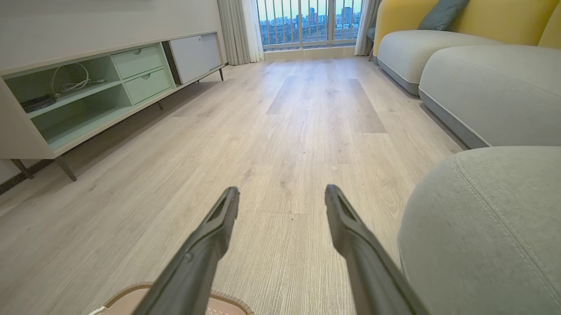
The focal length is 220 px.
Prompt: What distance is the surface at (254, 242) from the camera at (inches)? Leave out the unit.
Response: 26.4

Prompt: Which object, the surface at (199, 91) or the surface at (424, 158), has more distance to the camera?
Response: surface at (199, 91)

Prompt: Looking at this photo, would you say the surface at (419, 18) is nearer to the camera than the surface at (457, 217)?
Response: No.

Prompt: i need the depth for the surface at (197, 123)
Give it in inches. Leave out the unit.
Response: 61.7

